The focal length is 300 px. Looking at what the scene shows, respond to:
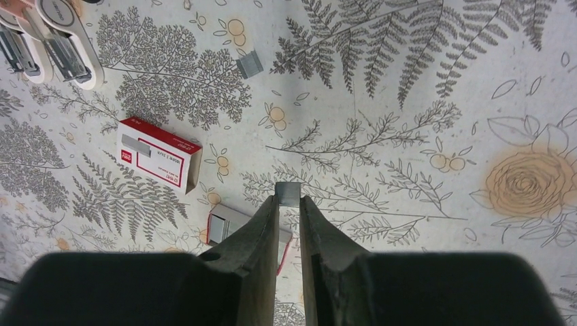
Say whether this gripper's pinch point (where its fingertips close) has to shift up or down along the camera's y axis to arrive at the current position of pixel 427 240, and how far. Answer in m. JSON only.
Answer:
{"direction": "down", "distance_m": 0.032}

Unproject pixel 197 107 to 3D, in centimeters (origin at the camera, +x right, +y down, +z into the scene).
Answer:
(-6.9, -4.3, 21.6)

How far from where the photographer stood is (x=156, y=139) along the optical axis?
0.221 meters

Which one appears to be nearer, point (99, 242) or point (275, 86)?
point (275, 86)

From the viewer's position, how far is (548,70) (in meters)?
0.143

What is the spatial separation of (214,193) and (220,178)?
0.055ft

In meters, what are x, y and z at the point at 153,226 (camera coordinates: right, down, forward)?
(-0.134, 0.058, 0.284)

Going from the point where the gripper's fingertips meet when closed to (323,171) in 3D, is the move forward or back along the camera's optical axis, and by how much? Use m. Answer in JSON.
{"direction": "forward", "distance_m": 0.054}

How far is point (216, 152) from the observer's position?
22.6 cm

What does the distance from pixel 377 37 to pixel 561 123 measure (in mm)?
104

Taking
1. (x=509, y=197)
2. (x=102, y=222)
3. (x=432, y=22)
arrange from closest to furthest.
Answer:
(x=432, y=22)
(x=509, y=197)
(x=102, y=222)

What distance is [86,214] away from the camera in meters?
0.314

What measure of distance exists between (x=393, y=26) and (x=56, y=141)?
0.314 m

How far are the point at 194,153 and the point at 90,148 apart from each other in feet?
0.413

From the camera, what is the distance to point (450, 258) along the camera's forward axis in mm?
33

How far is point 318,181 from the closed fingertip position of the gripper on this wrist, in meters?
0.062

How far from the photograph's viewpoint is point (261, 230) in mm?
96

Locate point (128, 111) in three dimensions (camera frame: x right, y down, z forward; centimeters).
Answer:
(-13.3, -4.5, 23.9)

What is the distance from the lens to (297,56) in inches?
7.07

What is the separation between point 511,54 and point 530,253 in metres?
0.121

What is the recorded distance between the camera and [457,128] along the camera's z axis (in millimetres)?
166

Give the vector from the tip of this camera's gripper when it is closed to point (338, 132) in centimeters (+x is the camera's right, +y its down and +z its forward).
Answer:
(3.1, -4.0, 4.0)

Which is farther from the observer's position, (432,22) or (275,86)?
(275,86)

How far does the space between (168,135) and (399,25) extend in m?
0.178

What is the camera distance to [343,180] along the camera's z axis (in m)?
0.201

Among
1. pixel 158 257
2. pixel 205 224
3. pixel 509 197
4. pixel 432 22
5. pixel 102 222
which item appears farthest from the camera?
pixel 102 222

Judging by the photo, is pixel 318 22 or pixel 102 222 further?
pixel 102 222
